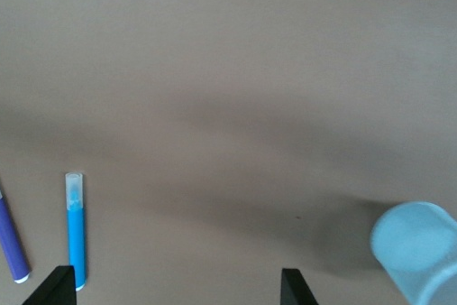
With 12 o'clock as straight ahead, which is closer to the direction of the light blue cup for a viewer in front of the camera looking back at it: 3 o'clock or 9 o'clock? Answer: 9 o'clock
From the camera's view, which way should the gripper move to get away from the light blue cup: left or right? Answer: left
